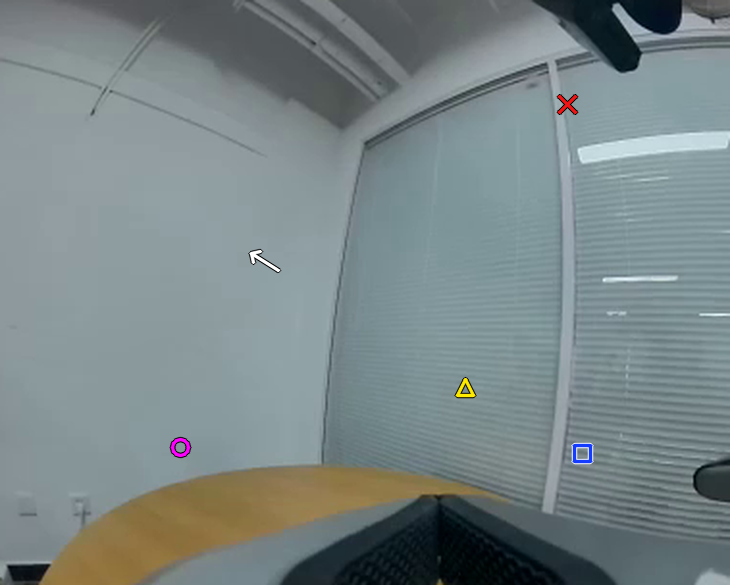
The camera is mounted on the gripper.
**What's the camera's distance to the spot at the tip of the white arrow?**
154.5cm

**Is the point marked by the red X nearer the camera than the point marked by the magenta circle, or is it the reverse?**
the point marked by the red X

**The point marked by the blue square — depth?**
54.0cm

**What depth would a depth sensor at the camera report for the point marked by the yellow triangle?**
87.7cm

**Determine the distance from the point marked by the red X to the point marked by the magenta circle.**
211.8cm

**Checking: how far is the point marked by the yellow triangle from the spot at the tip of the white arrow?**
124.3cm

